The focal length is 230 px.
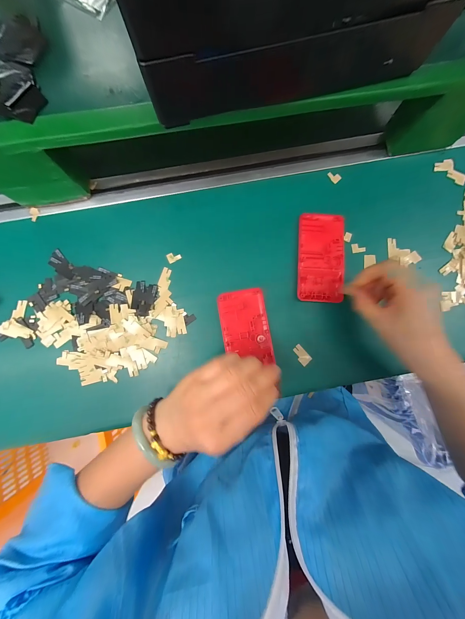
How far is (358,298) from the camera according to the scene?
0.884 feet

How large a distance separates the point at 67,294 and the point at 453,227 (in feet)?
1.794

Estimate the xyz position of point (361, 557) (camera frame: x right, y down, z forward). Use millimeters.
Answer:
(94, 181, 170)

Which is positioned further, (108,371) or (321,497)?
(108,371)

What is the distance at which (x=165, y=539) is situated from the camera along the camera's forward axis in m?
0.232

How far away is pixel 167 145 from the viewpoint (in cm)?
33.2

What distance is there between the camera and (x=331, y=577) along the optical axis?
16.2cm

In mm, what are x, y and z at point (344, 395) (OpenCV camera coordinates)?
(204, 158, 424)

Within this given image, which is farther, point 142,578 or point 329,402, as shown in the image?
point 329,402

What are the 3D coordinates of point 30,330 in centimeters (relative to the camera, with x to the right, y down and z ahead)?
(-26.9, 2.8, 31.0)

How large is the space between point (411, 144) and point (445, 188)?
8.2 centimetres

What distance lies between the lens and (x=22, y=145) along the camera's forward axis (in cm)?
22.6

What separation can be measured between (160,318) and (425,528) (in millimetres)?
323

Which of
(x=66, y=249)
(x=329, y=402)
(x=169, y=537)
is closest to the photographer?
(x=169, y=537)

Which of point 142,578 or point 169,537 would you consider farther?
point 169,537

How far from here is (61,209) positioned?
32.0 centimetres

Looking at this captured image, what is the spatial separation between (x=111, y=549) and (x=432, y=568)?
0.245 meters

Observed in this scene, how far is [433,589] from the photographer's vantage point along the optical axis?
15.1cm

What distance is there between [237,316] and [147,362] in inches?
5.36

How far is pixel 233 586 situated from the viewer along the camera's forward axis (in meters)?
0.166

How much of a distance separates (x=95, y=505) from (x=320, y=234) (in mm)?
404

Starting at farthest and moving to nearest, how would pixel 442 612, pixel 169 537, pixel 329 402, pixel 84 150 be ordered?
1. pixel 329 402
2. pixel 84 150
3. pixel 169 537
4. pixel 442 612

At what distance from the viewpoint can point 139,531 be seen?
21.7 centimetres
